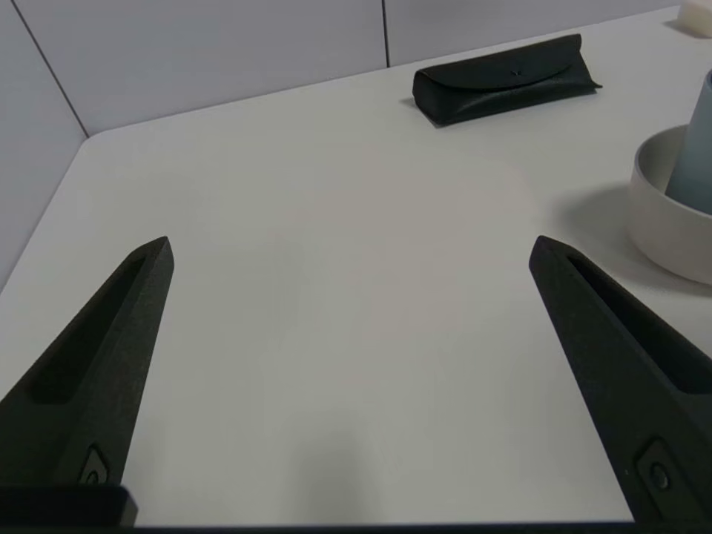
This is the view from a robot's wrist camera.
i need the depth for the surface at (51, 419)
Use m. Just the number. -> 0.066
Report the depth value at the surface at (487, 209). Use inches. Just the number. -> 14.9
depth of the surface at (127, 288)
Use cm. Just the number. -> 9.7
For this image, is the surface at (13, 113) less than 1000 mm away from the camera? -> Yep
